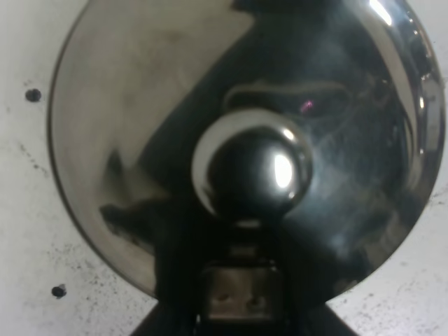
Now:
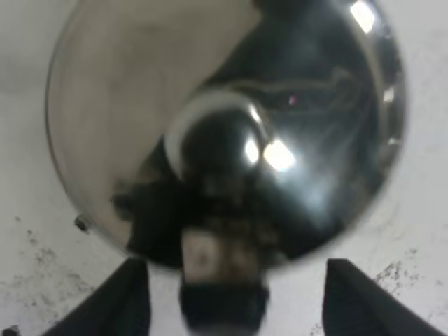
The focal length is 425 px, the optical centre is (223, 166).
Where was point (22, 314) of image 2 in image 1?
[70, 275]
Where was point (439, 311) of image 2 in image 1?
[405, 287]
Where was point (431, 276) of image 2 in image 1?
[398, 258]
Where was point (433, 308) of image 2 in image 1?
[400, 284]
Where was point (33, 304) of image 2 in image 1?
[80, 267]
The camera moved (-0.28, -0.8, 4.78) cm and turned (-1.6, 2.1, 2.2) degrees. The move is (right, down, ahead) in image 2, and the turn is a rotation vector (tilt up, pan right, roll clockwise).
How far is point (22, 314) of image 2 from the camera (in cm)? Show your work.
In image 1: (70, 275)
Lens distortion: small
With the camera's turn undone = (70, 275) rotated by (1.6, -2.1, -2.2) degrees = (57, 270)
Parallax in y = 270 - 314 = -44 px
Pixels from centre = 270 - 166 = 104 px
Depth = (focal length * move down - pixels from centre * move ahead) / parallax = (425 * (-0.8) - 104 * 4.78) / (-44) = (-340 - 497.12) / (-44) = -837.12 / (-44) = 19.0 cm
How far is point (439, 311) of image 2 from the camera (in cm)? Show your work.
In image 1: (405, 287)
Lens distortion: small
With the camera's turn undone = (405, 287) rotated by (1.6, -2.1, -2.2) degrees = (390, 266)
Parallax in x = 390 - 439 = -49 px
Pixels from centre = 390 - 223 = 167 px
Depth = (focal length * move right - pixels from centre * move ahead) / parallax = (425 * (-0.28) - 167 * 4.78) / (-49) = (-119 - 798.26) / (-49) = -917.26 / (-49) = 18.7 cm
